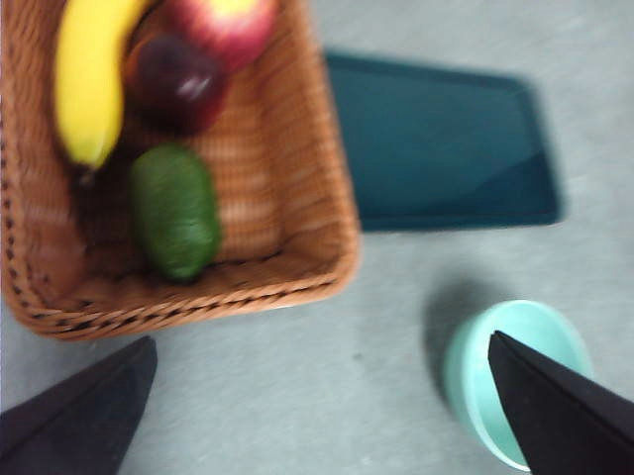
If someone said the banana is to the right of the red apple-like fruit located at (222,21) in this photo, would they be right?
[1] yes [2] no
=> 2
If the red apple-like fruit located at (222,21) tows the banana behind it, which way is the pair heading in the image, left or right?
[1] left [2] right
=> 2
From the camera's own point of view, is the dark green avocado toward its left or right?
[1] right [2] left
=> 2
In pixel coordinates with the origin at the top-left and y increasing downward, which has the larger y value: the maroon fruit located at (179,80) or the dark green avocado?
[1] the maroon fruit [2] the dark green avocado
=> 2
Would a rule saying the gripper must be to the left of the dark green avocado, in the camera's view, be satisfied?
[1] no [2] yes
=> 1
